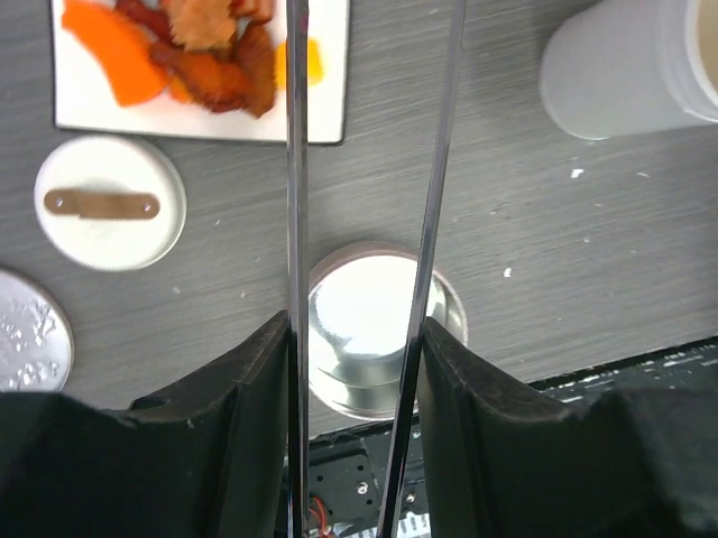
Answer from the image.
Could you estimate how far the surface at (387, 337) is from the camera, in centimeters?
roughly 39.2 centimeters
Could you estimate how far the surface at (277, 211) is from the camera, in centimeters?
roughly 37.2 centimeters
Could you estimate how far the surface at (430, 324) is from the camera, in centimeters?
roughly 13.0 centimeters
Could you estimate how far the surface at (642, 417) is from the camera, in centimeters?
roughly 3.7 centimeters
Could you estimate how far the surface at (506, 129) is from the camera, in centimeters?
roughly 37.6 centimeters
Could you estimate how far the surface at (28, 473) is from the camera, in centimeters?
roughly 3.4 centimeters
